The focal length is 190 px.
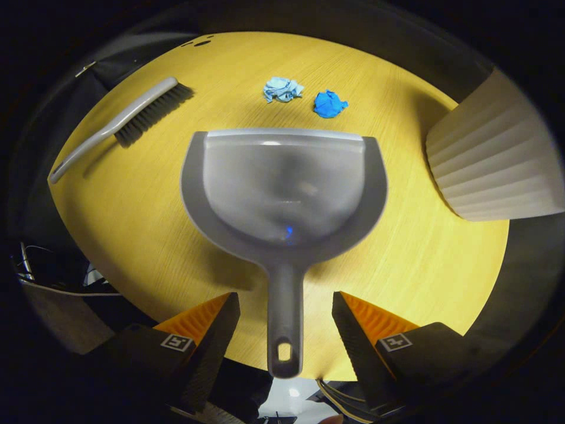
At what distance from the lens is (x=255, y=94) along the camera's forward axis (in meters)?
0.218

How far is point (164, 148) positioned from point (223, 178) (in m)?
0.117

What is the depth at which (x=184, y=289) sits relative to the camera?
0.170 meters

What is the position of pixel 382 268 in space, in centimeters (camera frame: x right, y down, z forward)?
(11.1, 7.0, 17.9)

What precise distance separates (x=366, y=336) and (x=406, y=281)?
0.480 feet

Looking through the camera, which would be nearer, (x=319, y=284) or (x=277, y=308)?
(x=277, y=308)

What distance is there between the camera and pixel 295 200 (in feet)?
0.565

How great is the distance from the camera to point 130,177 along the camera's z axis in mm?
189

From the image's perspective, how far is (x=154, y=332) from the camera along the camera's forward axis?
0.063 metres

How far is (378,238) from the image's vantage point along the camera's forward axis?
18.5 cm

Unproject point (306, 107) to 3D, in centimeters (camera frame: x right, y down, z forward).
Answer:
(3.1, -15.9, 21.6)

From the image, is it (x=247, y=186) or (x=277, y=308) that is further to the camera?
(x=247, y=186)

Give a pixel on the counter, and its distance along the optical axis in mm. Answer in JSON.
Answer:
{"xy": [153, 235], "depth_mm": 179}

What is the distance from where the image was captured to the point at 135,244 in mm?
176

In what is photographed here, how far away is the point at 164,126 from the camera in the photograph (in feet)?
0.669

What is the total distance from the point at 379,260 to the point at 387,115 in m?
0.237

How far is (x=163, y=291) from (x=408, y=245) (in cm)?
29.3
